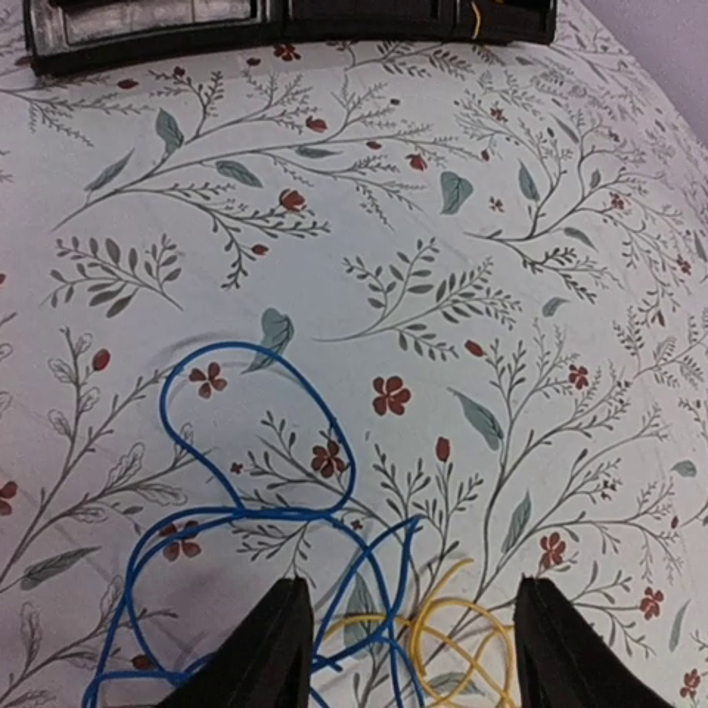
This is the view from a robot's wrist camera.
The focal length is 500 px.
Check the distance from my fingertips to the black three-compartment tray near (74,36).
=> approximately 23.1 centimetres
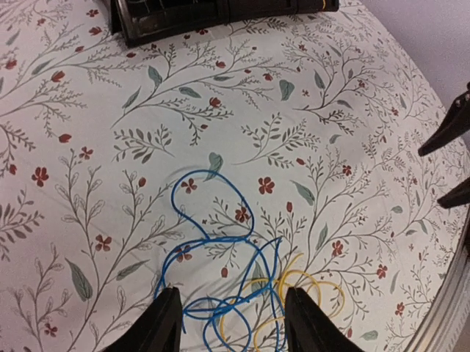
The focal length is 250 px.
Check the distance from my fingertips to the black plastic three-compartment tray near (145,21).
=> approximately 23.8 centimetres
